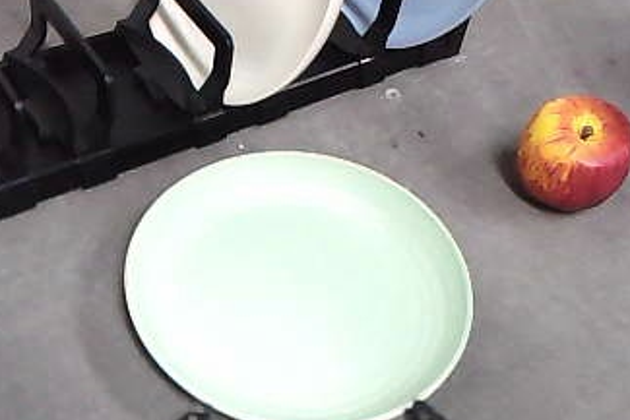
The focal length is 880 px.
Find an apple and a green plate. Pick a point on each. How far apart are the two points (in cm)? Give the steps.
Apple: pixel (578, 146), depth ≈ 54.8 cm
Green plate: pixel (299, 293), depth ≈ 52.2 cm
Offset in the image plane ≈ 19.6 cm
Depth offset = 54.8 - 52.2 = 2.6 cm
Distance = √(offset in the image plane² + depth offset²) = √(19.6² + 2.6²) = 19.8 cm
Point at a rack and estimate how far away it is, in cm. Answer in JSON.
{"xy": [49, 117], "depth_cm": 56.2}
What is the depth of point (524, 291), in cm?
55.2
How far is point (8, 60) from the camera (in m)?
0.586
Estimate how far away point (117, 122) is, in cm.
58.3
